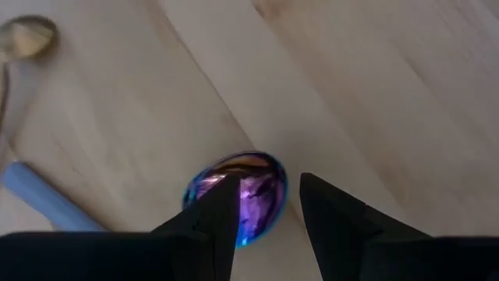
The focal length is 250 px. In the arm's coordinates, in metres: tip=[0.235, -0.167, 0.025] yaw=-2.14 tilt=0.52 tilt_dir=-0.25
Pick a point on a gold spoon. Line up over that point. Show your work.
Gold spoon: at (28, 32)
Where the gripper would land: (277, 185)
Offset right in the image ≈ -0.163 m
Offset up in the image ≈ 0.100 m
Image right, in the arm's axes = (cos(yaw), sin(yaw)) = (cos(-2.14), sin(-2.14)) = (-0.539, -0.842)
Image up, in the arm's axes = (-sin(yaw), cos(yaw)) = (0.842, -0.539)
Move = offset right × image right + offset up × image up = -0.163 × (-0.539, -0.842) + 0.100 × (0.842, -0.539) = (0.172, 0.083) m
New position = tip + move = (0.235, -0.167) + (0.172, 0.083) = (0.407, -0.084) m
Distance to move = √(0.172² + 0.083²) = 0.191 m
Lined up already (within 0.02 m)? 0.191 ≥ 0.02, so no
